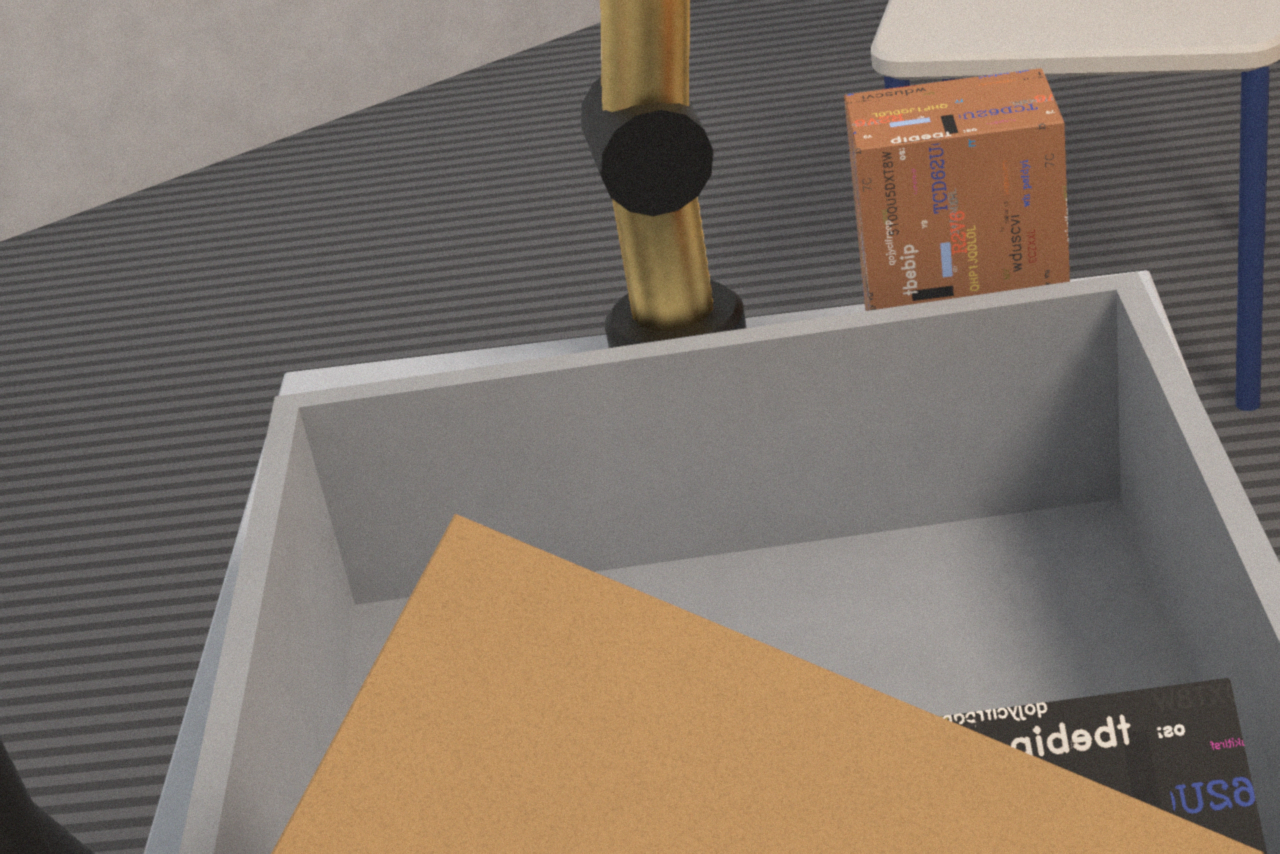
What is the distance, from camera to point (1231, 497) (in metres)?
0.785

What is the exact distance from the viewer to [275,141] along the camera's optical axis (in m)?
3.411

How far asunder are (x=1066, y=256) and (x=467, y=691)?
51.4 cm

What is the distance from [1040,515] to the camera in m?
0.983

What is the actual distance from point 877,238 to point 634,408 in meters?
0.148

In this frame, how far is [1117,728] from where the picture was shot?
663 mm

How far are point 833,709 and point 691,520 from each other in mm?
391

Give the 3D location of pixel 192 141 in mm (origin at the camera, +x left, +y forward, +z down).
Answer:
(729, 3338, -465)

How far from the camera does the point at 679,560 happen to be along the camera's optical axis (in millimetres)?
996

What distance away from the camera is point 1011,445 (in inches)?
38.02

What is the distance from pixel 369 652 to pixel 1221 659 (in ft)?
1.289

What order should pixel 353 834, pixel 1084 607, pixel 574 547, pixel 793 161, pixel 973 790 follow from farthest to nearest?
pixel 793 161 → pixel 574 547 → pixel 1084 607 → pixel 973 790 → pixel 353 834

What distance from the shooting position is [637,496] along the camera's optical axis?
38.36 inches

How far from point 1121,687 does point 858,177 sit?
267mm

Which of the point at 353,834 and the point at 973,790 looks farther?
the point at 973,790

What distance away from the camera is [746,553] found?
3.256 feet

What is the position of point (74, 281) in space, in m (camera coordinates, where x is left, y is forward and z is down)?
(0.854, 3.094, -0.220)

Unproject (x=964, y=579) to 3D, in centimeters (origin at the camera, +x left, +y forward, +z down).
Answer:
(-15.1, 95.2, 7.1)

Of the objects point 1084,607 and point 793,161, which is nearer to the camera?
point 1084,607

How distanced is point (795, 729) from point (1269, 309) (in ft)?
6.924

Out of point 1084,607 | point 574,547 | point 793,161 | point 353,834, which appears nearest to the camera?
point 353,834

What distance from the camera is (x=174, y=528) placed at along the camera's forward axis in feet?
8.216
